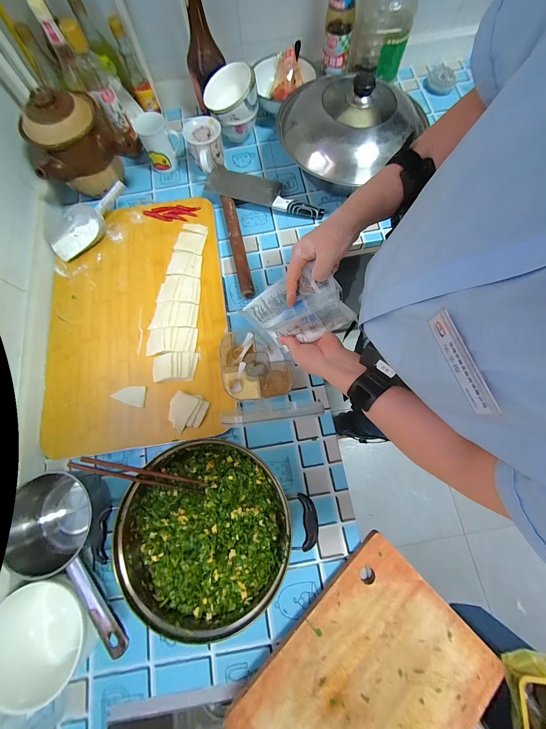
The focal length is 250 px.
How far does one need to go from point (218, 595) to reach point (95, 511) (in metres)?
0.262

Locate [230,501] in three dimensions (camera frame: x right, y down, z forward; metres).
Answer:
(-0.073, 0.232, 0.432)

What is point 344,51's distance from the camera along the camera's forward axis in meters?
0.634

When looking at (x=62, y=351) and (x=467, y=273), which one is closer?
(x=467, y=273)

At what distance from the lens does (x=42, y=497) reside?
0.451 meters

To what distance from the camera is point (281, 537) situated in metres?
0.408

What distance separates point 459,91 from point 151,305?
102.4 centimetres

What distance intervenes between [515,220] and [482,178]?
3.6 centimetres

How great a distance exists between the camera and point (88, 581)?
388 mm

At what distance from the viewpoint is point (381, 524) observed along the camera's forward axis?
1053mm

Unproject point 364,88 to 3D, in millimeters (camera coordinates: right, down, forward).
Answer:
(182, -547, 504)

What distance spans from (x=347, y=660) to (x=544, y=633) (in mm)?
961

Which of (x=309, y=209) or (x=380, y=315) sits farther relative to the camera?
(x=309, y=209)

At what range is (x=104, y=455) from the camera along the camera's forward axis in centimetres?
49.9

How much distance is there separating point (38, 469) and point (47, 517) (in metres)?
0.091

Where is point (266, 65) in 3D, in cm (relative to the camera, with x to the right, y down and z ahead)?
(-1.8, -80.2, 68.2)

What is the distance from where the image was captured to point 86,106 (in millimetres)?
523

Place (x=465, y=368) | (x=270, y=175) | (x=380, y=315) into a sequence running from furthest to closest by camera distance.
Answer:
1. (x=270, y=175)
2. (x=380, y=315)
3. (x=465, y=368)

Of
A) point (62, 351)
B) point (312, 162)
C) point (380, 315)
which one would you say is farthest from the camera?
point (312, 162)

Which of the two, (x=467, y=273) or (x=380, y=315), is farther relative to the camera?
(x=380, y=315)

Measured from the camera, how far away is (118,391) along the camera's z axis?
1.695ft

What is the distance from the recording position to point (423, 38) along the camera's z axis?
69.7 cm

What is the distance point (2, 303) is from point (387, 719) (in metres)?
0.945
